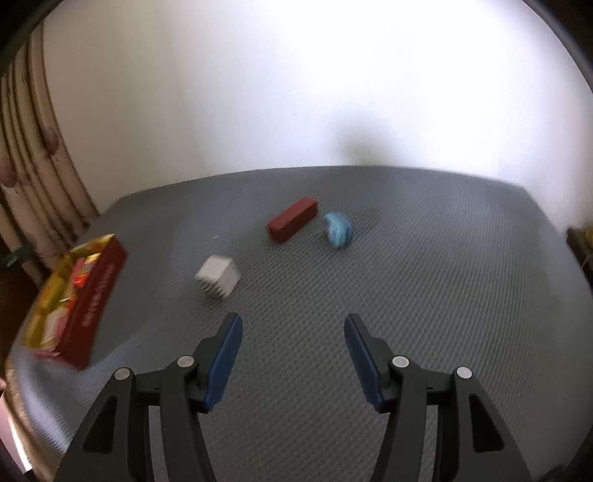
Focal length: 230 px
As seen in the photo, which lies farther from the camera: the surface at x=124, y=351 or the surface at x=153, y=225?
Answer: surface at x=153, y=225
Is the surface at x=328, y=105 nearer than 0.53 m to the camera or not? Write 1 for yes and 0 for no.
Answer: 1
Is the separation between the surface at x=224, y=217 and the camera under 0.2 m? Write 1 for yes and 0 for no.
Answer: 0
